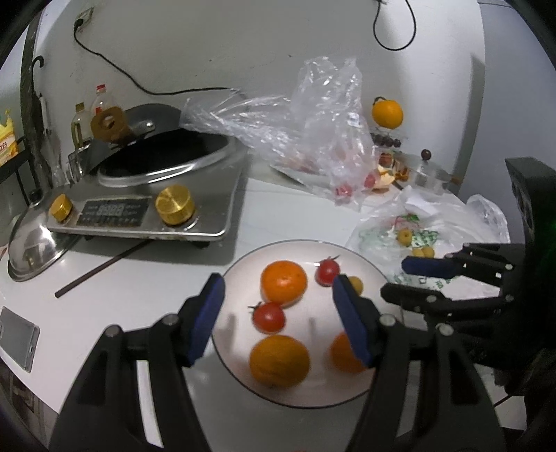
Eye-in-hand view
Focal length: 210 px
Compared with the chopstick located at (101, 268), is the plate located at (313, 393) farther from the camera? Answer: nope
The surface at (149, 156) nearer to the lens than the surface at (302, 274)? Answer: nope
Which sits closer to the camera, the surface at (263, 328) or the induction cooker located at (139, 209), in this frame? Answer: surface at (263, 328)
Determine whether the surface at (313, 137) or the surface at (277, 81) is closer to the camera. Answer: surface at (313, 137)
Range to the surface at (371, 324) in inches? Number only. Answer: 2.9
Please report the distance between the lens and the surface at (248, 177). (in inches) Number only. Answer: 17.9
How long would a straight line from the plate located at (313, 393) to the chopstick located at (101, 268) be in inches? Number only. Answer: 11.8
